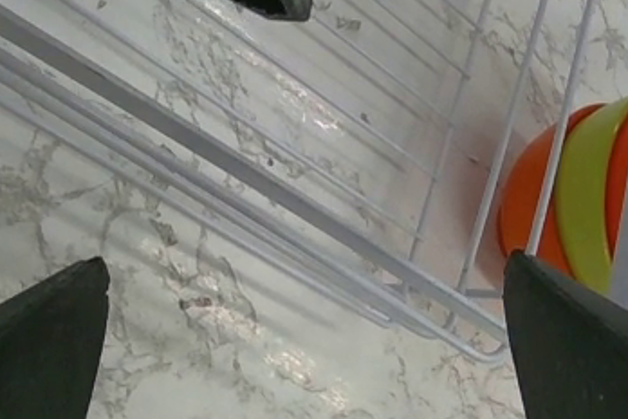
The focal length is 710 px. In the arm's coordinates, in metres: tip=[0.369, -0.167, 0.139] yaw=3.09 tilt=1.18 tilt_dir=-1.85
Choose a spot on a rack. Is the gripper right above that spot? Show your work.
Rack: at (323, 141)
Where the gripper would land: (136, 310)
Gap right in the image ≈ 0.080 m
Gap up in the image ≈ 0.077 m
Image right, in the arm's axes = (cos(yaw), sin(yaw)) = (cos(3.09), sin(3.09)) = (-0.999, 0.052)
Image up, in the arm's axes = (-sin(yaw), cos(yaw)) = (-0.052, -0.999)
Move = gap right × image right + gap up × image up = 0.080 × (-0.999, 0.052) + 0.077 × (-0.052, -0.999) = (-0.084, -0.073) m
Goal = tip + move = (0.369, -0.167) + (-0.084, -0.073) = (0.285, -0.240) m
Length of the move = √((-0.084)² + (-0.073)²) = 0.111 m
Lined up (within 0.02 m)? 0.111 ≥ 0.02, so no
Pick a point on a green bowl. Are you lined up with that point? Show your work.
Green bowl: at (580, 186)
Where the gripper would land: (136, 310)
Gap right in the image ≈ 0.164 m
Gap up in the image ≈ 0.052 m
Image right, in the arm's axes = (cos(yaw), sin(yaw)) = (cos(3.09), sin(3.09)) = (-0.999, 0.052)
Image up, in the arm's axes = (-sin(yaw), cos(yaw)) = (-0.052, -0.999)
Move = gap right × image right + gap up × image up = 0.164 × (-0.999, 0.052) + 0.052 × (-0.052, -0.999) = (-0.167, -0.043) m
Goal = tip + move = (0.369, -0.167) + (-0.167, -0.043) = (0.202, -0.210) m
Length of the move = √((-0.167)² + (-0.043)²) = 0.172 m
Lined up (within 0.02 m)? 0.172 ≥ 0.02, so no
